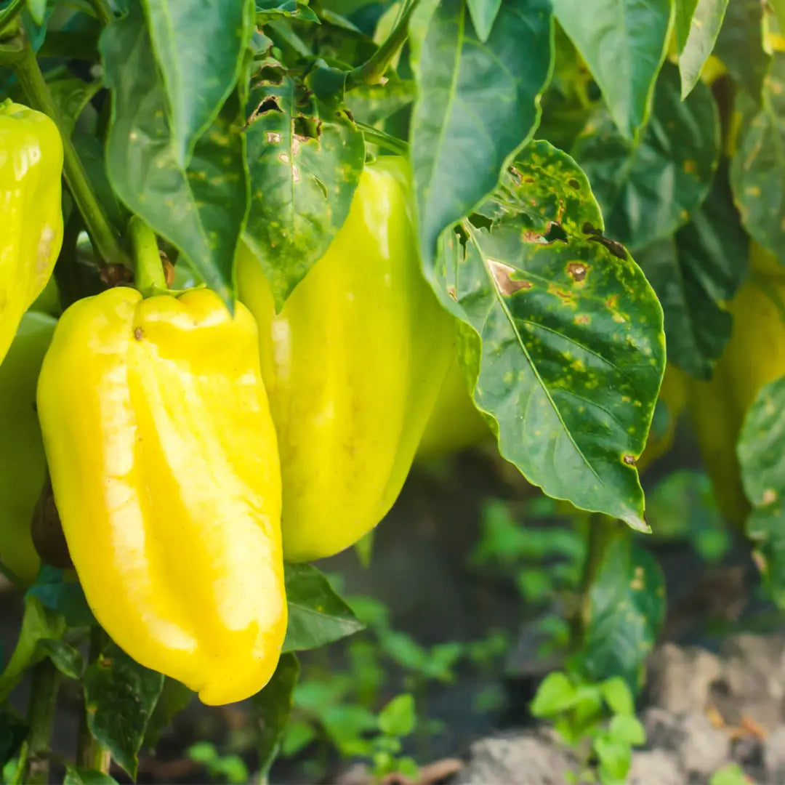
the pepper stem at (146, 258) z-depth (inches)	16
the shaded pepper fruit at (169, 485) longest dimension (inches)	5
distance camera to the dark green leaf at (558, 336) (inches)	17
